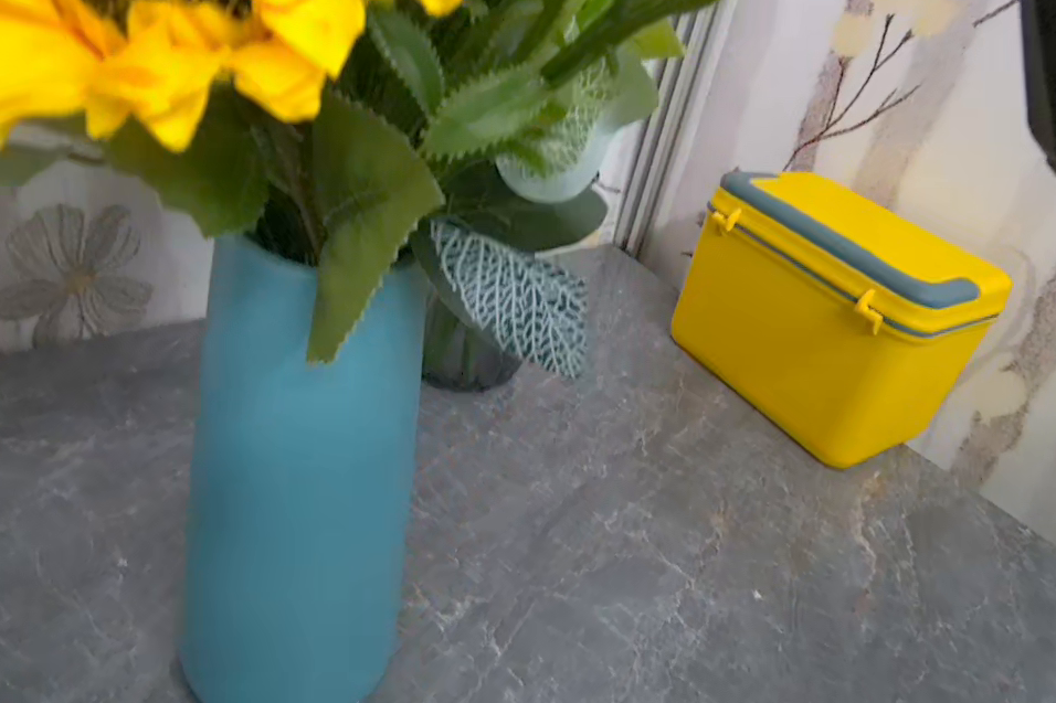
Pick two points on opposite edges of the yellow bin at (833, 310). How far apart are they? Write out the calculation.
True size ≈ 19.5 cm
Edges: (771, 419), (881, 208)
Size in pixels = √((881 − 771)² + (419 − 208)²) = 238 px
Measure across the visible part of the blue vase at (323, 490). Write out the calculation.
True size ≈ 8.2 cm
Edges: (191, 479), (410, 498)
Size in pixels = √((410 − 191)² + (498 − 479)²) = 220 px
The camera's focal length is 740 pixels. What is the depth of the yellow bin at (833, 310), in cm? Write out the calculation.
Distance from the camera = focal length × true size / size in pixels = 740 × 19.5 / 238 = 60.6 cm
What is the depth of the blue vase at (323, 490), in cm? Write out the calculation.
Distance from the camera = focal length × true size / size in pixels = 740 × 8.2 / 220 = 27.6 cm
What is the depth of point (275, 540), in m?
0.274
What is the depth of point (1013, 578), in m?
0.530
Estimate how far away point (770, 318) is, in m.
0.609
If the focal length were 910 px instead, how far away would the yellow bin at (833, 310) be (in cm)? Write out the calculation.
Distance from the camera = focal length × true size / size in pixels = 910 × 19.5 / 238 = 74.6 cm
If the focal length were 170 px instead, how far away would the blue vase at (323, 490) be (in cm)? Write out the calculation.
Distance from the camera = focal length × true size / size in pixels = 170 × 8.2 / 220 = 6.3 cm
